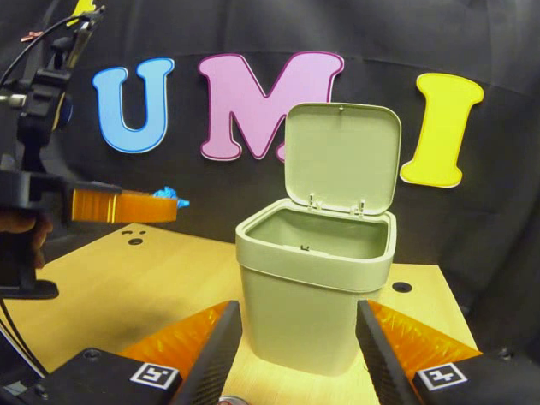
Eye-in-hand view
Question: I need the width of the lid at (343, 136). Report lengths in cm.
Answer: 19.2 cm

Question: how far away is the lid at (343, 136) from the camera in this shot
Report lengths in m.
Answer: 0.434 m

